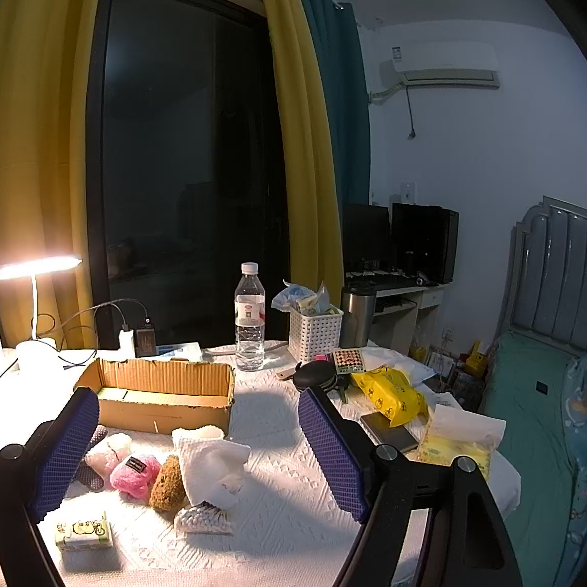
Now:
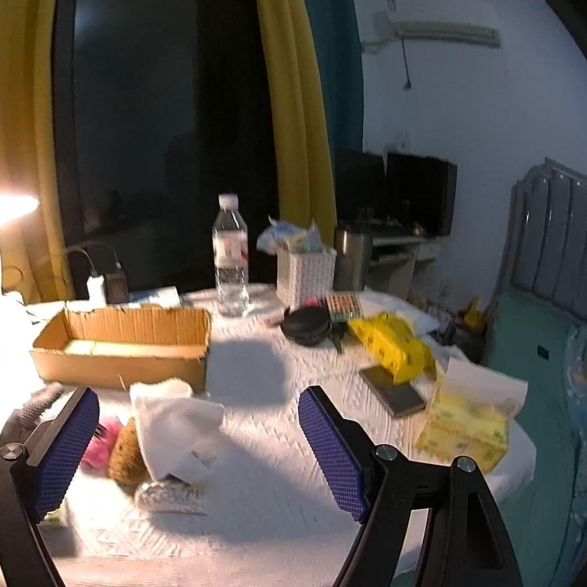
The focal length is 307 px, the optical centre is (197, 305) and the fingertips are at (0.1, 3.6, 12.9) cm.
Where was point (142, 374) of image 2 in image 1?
[175, 420]
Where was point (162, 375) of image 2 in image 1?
[195, 422]
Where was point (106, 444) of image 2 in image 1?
[146, 478]
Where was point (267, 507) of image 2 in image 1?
[283, 528]
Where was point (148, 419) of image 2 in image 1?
[189, 457]
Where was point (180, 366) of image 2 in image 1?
[209, 414]
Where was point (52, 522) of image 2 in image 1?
[100, 542]
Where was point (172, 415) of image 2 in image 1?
[209, 454]
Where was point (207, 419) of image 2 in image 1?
[236, 458]
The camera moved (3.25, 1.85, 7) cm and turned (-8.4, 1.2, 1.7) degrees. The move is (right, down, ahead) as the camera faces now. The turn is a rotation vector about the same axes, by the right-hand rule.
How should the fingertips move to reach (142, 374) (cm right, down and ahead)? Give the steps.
Same point in image 1: (175, 420)
Lens distortion: small
Corrected for the turn = (175, 420) rotated by (8.4, -1.2, -1.7) degrees = (172, 372)
Parallax in x = 172 - 142 = 30 px
Pixels from centre = 172 - 197 = -25 px
Depth = (focal length × move right - pixels from centre × move ahead) / parallax = (307 × 3.25 - (-25) × 7) / 30 = (997.75 - (-175)) / 30 = 1172.75 / 30 = 39.1 cm
Right of the camera ≈ -7.3 cm
Down from the camera ≈ 9.1 cm
Offset = (right, down, depth) - fingertips = (-7.3, 9.1, 39.1) - (0.1, 3.6, 12.9) = (-7.4, 5.5, 26.2) cm
If I closed now, would that point be between the fingertips? no
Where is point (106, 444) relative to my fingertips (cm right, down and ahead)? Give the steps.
Same point in image 1: (146, 478)
Lens distortion: too large to triangulate
Estimated depth ≈ 29.9 cm
Right of the camera ≈ -10.0 cm
Down from the camera ≈ 15.1 cm
Offset = (right, down, depth) - fingertips = (-10.0, 15.1, 29.9) - (0.1, 3.6, 12.9) = (-10.1, 11.5, 17.0) cm
If I closed now, would that point be between the fingertips? no
